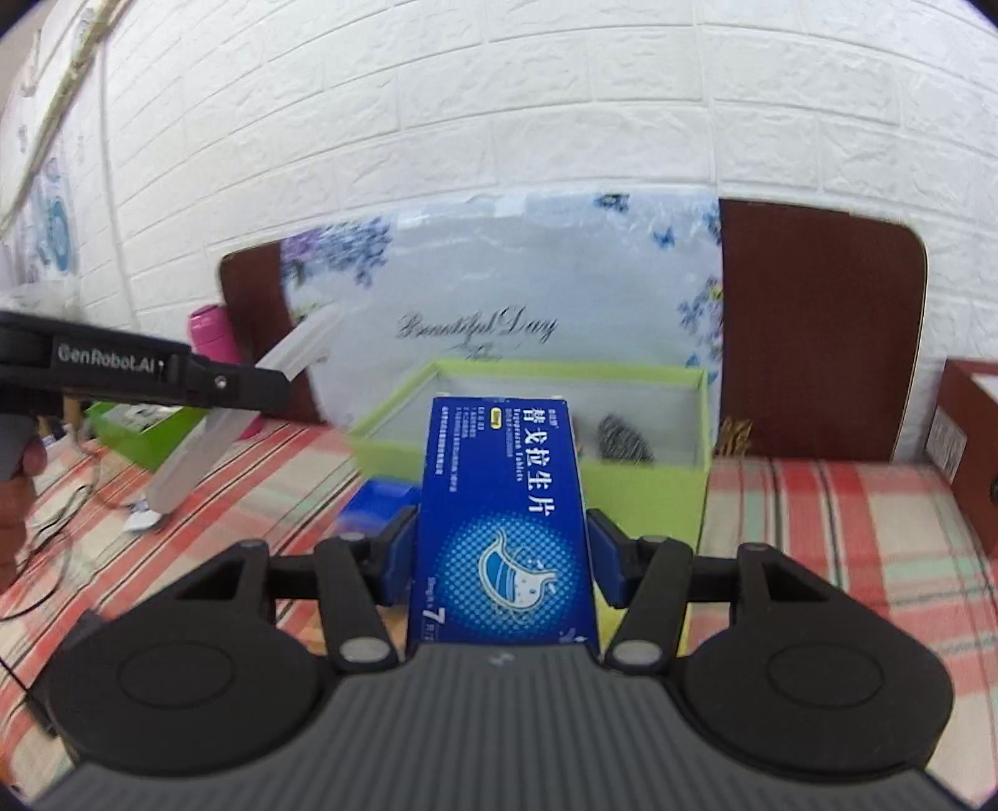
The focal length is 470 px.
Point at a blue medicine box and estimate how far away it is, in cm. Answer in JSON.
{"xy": [504, 573], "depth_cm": 10.9}
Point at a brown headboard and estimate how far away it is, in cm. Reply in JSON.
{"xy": [823, 291], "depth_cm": 32.8}
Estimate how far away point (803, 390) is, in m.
0.37
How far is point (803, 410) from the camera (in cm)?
37.8
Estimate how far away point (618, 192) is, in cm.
37.0
